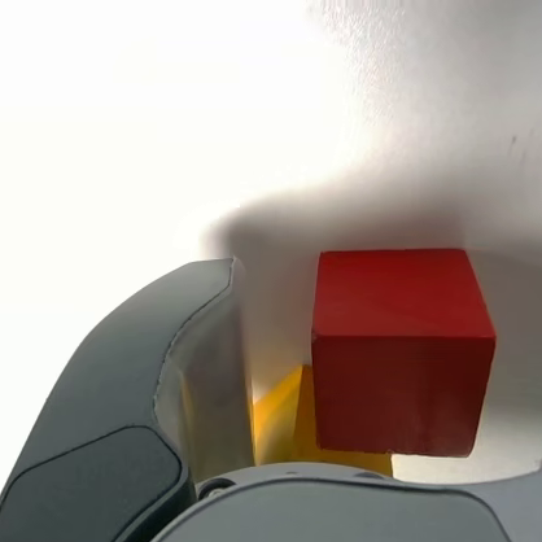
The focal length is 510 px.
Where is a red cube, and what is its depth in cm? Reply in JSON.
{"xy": [402, 329], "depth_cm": 11.3}
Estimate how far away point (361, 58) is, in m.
0.12
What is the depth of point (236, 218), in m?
0.14
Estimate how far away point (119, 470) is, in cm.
7.1
